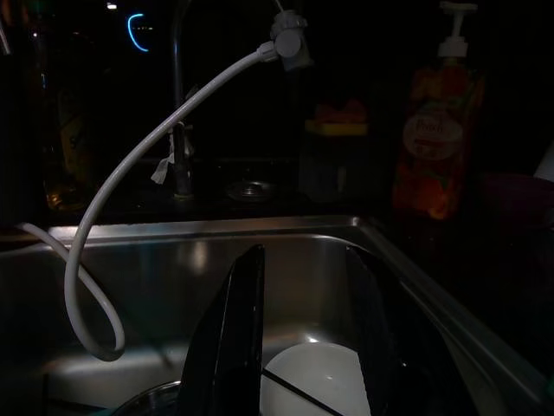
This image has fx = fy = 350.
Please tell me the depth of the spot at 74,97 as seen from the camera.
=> 44 cm
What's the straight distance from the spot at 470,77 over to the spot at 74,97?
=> 50 cm
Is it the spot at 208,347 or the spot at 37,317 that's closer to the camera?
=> The spot at 208,347
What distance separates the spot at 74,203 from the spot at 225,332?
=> 48 cm
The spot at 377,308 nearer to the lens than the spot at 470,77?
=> Yes
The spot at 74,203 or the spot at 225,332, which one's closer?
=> The spot at 225,332
